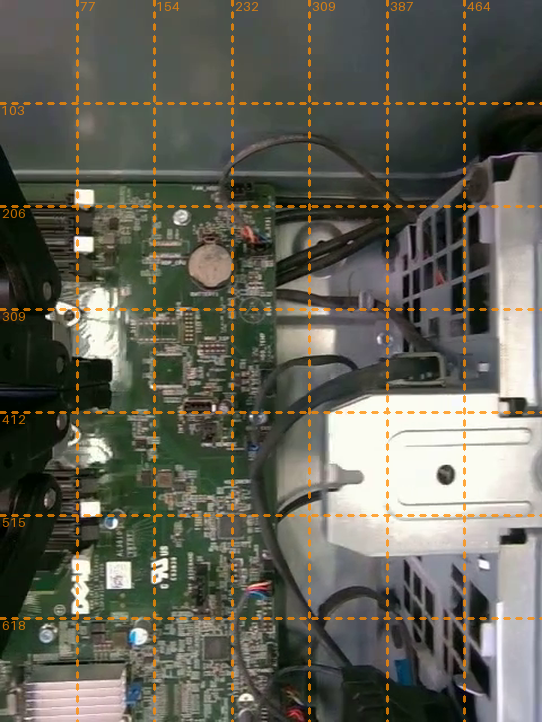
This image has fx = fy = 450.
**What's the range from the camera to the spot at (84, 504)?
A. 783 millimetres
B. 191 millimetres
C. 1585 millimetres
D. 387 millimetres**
B.

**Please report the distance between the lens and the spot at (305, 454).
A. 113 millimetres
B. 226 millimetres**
B.

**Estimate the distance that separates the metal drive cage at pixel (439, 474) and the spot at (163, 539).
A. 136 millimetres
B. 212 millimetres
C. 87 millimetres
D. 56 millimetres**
A.

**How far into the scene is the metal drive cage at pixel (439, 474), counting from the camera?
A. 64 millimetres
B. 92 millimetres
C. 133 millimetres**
C.

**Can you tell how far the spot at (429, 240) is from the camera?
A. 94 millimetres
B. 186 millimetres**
B.

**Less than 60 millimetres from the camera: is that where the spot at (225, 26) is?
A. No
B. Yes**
A.

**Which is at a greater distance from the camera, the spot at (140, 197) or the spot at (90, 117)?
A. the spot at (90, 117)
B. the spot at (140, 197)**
B.

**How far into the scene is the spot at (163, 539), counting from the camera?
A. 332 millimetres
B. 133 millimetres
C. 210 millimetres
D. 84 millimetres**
C.

